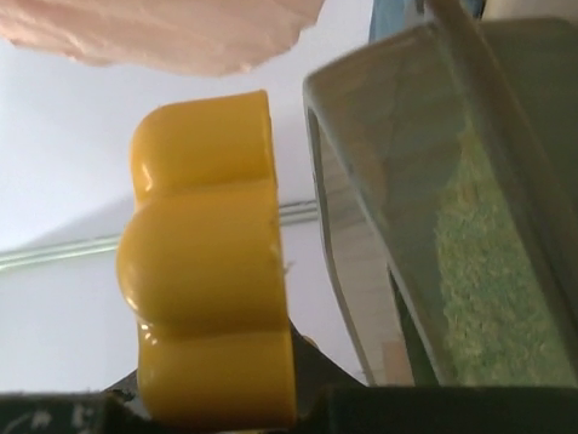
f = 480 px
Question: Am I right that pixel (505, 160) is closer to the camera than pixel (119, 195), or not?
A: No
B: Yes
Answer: B: Yes

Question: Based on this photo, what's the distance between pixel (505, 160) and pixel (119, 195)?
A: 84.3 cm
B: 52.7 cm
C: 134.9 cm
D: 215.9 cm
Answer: A: 84.3 cm

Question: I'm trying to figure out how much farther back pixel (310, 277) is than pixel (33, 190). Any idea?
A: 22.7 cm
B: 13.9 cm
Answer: B: 13.9 cm

